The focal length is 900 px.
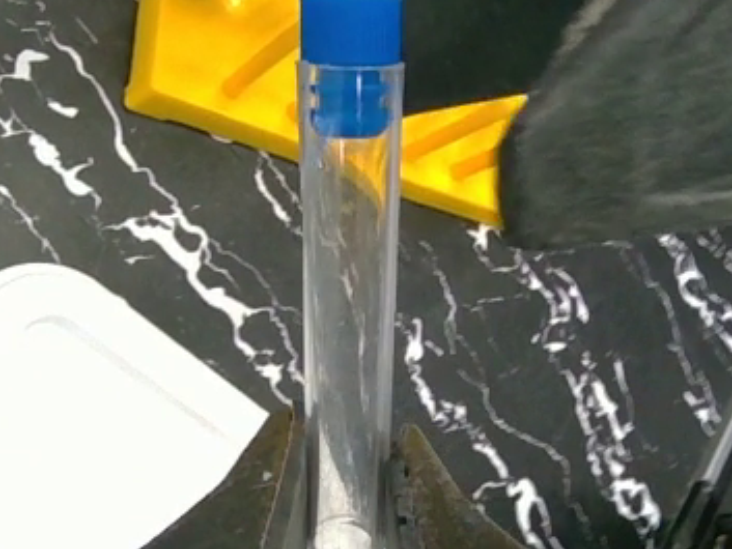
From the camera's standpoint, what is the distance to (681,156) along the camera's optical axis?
8.5 centimetres

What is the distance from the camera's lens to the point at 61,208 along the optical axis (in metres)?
0.336

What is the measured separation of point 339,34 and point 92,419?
0.237m

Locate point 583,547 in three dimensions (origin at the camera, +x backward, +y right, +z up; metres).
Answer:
(-0.468, 0.116, -0.145)

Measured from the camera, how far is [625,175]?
8.4cm

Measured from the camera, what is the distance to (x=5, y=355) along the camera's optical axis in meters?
0.298

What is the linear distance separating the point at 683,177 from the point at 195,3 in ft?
1.061

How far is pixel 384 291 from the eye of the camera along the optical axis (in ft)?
0.391

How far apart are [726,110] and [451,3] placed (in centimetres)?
5.3

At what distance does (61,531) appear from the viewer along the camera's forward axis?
0.294m

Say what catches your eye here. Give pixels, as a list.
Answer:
- clear blue-capped tube (351,270)

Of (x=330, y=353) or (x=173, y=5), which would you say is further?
(x=173, y=5)

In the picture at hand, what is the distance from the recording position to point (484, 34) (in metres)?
0.131

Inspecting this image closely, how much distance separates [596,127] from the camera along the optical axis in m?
0.081

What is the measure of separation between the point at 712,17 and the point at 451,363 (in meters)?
0.364

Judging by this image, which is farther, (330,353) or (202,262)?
(202,262)

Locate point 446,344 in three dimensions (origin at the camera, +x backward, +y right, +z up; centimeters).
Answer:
(-44.0, 4.0, -3.5)

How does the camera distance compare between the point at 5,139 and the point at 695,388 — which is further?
the point at 695,388
